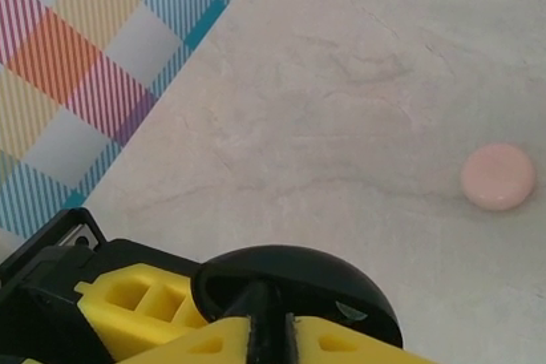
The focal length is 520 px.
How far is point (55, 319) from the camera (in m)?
0.141
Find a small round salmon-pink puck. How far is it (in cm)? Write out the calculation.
Pixel: (498, 176)
Endpoints: (498, 144), (498, 210)
Apparent size = 210 − 144 = 66 px
Actual size ≈ 4.8 cm
Distance = focal length × actual size / apparent size = 520 × 4.8 / 66 = 37.8 cm
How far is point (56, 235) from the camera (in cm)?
16.9
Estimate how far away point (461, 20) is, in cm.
47.4
